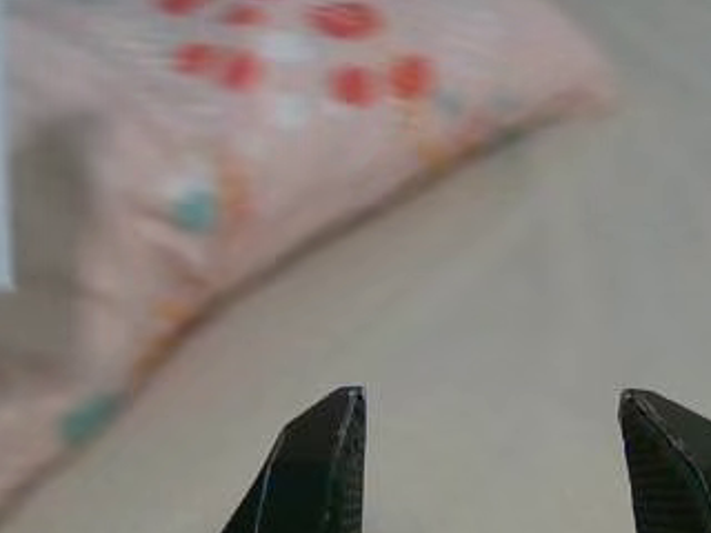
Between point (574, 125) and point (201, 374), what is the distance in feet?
1.10

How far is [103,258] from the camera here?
0.45m

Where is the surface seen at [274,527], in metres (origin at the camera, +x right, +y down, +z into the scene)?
(-0.007, 0.023, 0.080)

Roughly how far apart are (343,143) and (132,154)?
122 mm

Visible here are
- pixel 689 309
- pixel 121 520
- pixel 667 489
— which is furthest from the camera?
pixel 689 309

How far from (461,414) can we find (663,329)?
13.0 centimetres

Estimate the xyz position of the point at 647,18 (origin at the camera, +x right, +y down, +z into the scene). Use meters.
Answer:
(0.253, -0.213, 0.782)

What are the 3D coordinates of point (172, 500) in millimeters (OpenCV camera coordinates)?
(-85, 111, 432)

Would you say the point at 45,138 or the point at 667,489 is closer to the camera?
the point at 667,489

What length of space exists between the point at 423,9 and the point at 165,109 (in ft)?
0.65

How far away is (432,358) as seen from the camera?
1.609 feet

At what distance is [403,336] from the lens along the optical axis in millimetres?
505

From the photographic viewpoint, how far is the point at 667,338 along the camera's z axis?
49.4 cm

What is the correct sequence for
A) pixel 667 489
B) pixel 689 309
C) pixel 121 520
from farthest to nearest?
pixel 689 309, pixel 121 520, pixel 667 489

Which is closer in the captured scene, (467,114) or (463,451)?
(463,451)

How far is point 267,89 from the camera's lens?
1.673ft

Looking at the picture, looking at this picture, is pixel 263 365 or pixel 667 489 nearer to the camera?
pixel 667 489

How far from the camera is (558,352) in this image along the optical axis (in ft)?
1.61

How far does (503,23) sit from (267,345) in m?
0.28

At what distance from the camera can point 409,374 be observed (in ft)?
1.58

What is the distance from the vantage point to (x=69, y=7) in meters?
0.54

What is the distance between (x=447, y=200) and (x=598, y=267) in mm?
110

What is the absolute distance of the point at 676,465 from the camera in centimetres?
8.8
